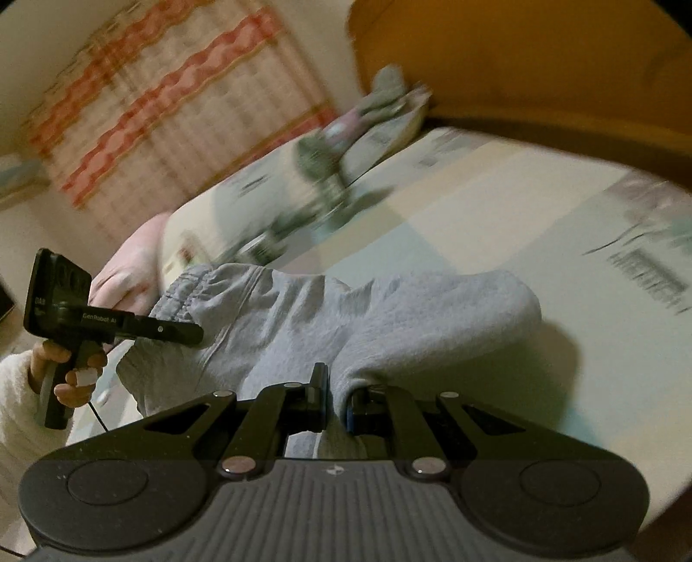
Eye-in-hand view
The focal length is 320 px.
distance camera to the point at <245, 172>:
88 cm
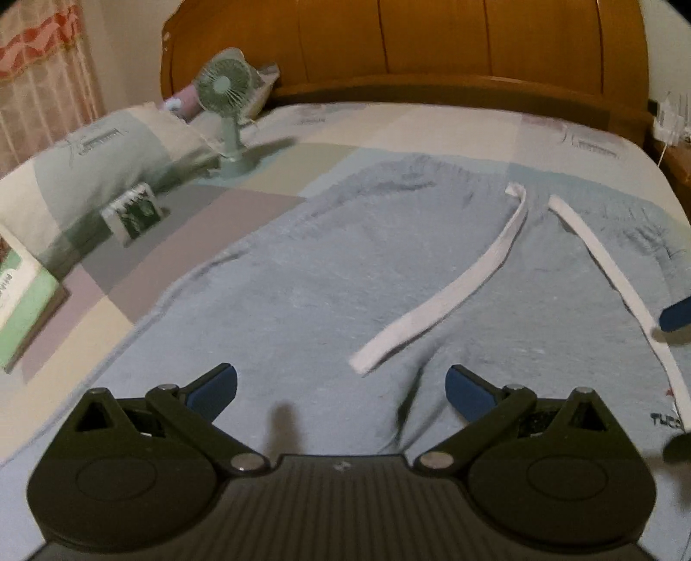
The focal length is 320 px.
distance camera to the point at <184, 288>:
27 cm
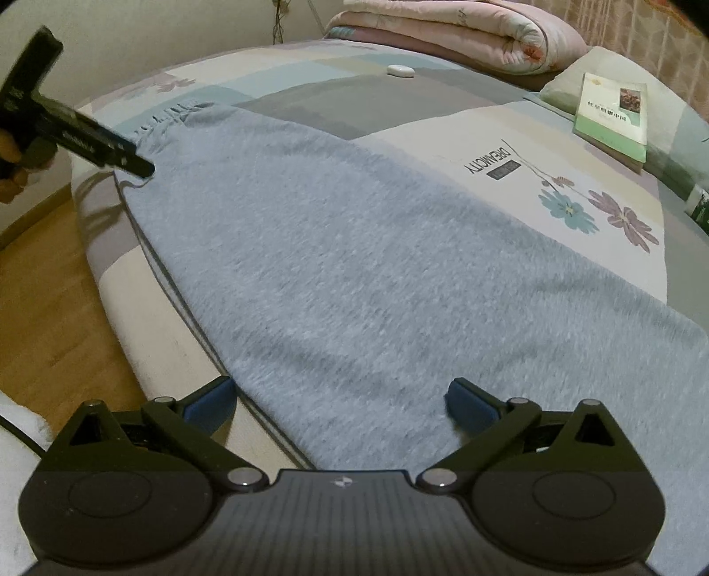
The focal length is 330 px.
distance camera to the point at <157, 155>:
28 cm
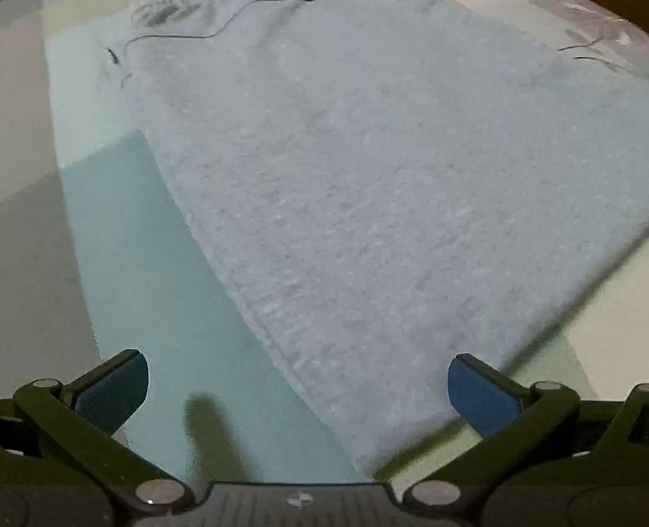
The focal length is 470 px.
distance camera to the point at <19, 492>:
5 cm
